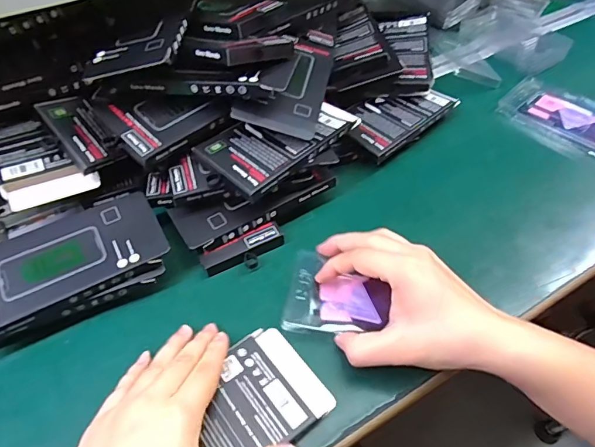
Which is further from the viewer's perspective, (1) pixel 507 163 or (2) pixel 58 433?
(1) pixel 507 163

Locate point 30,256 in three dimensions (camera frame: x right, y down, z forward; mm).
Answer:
(-211, 26, 338)

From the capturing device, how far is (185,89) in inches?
14.65

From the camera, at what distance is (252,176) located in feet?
1.172

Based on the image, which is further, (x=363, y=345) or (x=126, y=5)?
(x=126, y=5)

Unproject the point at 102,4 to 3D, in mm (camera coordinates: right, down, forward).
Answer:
(-200, -224, 435)

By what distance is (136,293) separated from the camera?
35.2cm

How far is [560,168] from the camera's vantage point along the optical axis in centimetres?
47.1

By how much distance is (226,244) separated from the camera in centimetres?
38.1

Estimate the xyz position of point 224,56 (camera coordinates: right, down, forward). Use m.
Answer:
(-0.059, -0.134, 0.346)

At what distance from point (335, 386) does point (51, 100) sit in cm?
34.7

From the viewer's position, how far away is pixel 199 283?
1.220 ft

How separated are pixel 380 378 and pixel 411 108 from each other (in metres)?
0.299

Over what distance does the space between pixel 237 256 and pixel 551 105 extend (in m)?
0.412

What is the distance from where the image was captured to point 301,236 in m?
0.406

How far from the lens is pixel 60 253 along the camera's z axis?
0.341 m

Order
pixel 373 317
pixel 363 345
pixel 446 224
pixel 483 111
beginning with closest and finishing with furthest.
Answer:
1. pixel 363 345
2. pixel 373 317
3. pixel 446 224
4. pixel 483 111

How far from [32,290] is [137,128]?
152 mm

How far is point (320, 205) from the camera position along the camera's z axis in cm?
42.9

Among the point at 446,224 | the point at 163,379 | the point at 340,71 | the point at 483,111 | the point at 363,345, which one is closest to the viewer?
the point at 163,379

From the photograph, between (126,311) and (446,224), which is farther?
(446,224)

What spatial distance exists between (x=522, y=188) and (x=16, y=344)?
476 millimetres

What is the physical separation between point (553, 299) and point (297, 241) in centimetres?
21.6
